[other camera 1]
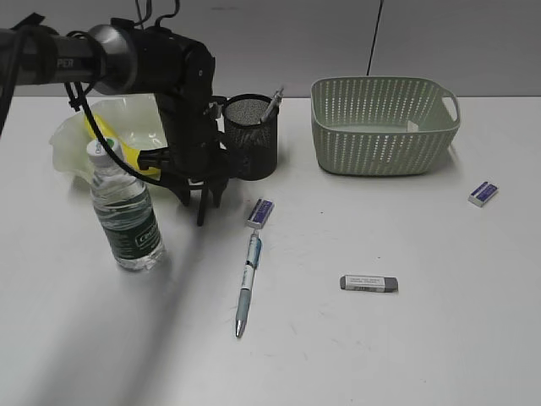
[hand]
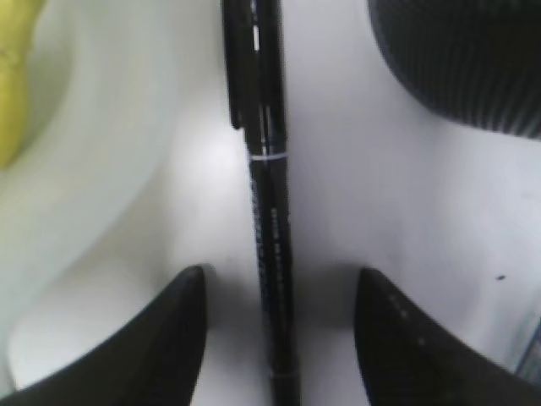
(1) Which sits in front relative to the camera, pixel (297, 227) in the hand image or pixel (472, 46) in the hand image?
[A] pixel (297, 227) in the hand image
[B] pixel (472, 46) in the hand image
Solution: B
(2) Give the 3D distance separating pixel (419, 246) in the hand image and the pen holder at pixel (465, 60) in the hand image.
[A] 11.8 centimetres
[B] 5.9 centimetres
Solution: B
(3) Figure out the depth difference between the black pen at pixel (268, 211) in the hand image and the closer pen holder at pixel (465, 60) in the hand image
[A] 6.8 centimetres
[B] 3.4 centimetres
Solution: B
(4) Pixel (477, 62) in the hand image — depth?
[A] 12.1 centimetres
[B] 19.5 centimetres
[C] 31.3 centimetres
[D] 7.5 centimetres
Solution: D
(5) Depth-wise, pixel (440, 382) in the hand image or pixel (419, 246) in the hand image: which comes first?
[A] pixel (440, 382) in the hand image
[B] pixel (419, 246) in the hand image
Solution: A
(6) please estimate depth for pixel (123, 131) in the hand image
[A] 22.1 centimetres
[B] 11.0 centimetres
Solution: B
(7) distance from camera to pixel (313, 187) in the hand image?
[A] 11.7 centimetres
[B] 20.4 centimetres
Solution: A
